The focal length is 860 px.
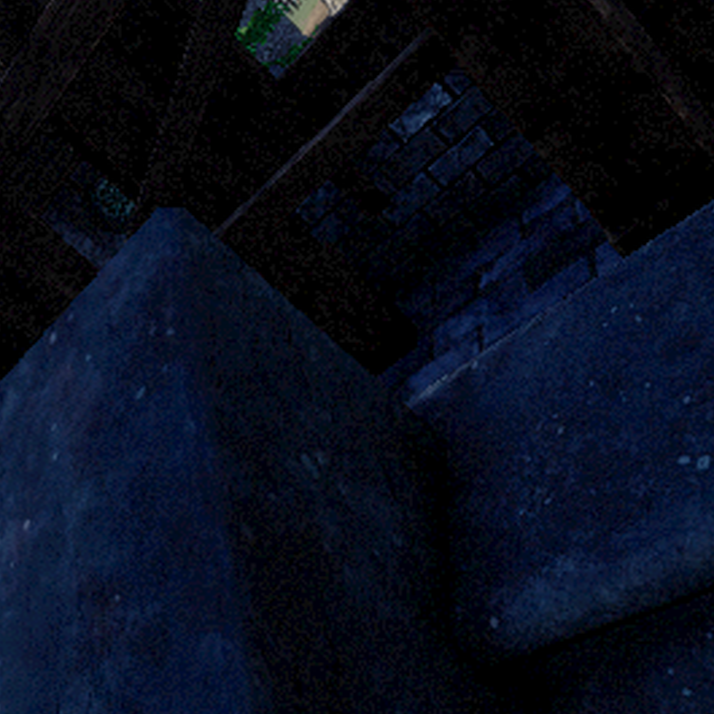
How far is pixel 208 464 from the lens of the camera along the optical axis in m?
1.64

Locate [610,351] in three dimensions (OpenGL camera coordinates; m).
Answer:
(0.57, -0.01, -2.22)

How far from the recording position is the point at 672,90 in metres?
2.84

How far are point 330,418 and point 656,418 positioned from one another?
0.68m

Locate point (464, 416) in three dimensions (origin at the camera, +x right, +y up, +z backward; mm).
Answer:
(275, -182, -2461)

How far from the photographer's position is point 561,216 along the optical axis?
5145mm

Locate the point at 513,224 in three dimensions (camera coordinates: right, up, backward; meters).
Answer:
(0.84, 0.70, -5.48)

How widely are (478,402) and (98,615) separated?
4.00ft

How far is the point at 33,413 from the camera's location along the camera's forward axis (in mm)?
2176

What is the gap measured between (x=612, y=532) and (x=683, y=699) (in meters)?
0.40

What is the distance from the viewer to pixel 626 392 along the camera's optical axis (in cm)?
207

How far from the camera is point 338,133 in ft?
10.6

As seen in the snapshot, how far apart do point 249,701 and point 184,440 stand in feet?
1.79

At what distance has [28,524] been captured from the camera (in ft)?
6.60

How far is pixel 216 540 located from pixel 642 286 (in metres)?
1.29

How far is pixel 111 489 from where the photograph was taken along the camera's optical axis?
1.80m

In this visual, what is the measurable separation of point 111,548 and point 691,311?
1.37 metres

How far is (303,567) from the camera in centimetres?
164
